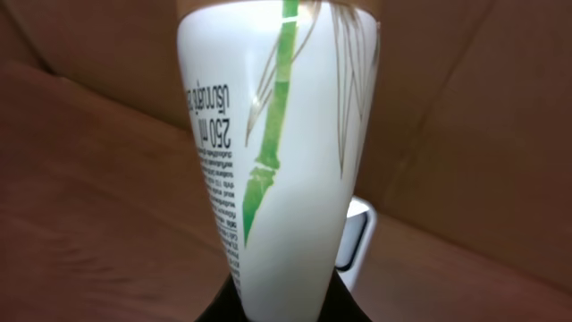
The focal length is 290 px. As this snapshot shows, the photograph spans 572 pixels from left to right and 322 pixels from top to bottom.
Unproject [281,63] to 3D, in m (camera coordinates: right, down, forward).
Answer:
(0.000, -0.018, 0.055)

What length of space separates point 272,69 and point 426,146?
341 millimetres

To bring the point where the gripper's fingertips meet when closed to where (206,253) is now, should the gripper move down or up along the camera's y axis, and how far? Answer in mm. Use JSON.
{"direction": "down", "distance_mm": 103}

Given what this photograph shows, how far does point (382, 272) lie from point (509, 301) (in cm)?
16.4

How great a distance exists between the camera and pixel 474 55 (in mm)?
254

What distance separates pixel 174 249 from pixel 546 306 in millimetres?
510

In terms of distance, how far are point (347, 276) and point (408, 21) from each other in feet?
0.912

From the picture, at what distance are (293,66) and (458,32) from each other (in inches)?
10.24

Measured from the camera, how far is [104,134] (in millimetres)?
570

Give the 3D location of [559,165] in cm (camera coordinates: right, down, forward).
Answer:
(28.2, 0.5, 29.3)

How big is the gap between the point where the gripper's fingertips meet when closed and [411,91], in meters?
0.273

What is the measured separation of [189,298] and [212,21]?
40.9cm

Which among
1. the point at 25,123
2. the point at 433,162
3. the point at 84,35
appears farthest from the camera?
the point at 25,123

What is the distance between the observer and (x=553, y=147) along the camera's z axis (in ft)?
0.927

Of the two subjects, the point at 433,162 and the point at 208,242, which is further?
the point at 208,242

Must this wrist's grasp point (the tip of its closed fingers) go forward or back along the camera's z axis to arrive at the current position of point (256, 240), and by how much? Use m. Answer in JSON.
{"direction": "back", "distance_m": 0.033}

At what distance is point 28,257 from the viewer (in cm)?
42.5

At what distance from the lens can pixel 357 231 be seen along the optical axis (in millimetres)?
361

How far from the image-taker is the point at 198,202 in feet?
1.557

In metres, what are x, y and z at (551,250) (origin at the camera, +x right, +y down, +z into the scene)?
(0.345, 0.117, 0.369)

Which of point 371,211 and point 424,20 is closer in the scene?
point 424,20

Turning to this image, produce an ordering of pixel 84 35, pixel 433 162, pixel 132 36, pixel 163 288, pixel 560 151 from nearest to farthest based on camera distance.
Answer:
pixel 560 151 → pixel 433 162 → pixel 163 288 → pixel 132 36 → pixel 84 35

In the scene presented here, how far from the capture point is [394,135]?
358 mm

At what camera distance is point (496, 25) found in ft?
0.760

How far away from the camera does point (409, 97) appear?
31.3 centimetres

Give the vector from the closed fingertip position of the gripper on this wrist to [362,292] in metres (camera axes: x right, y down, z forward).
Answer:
(0.107, 0.143, 0.294)

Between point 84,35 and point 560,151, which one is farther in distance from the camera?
point 84,35
